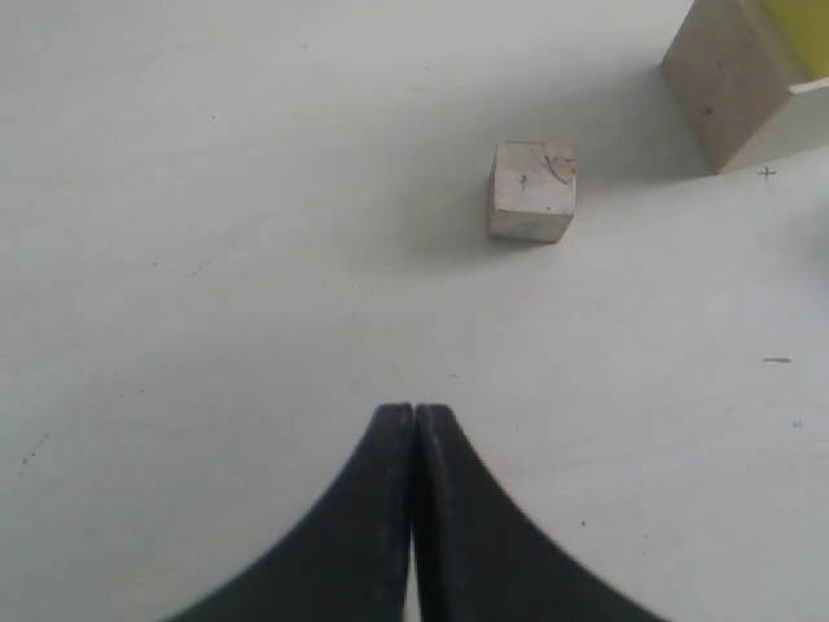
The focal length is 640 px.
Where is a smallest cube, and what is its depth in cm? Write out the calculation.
Location: (534, 174)
Opposite edges: (531, 239), (535, 142)
Size in pixels = √((535 − 531)² + (239 − 142)²) = 97 px
Real size ≈ 5.0 cm
Distance = focal length × real size ÷ size in pixels = 640 × 5.0 ÷ 97 = 33.0 cm
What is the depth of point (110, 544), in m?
0.31
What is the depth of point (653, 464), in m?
0.31
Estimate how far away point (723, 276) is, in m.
0.34
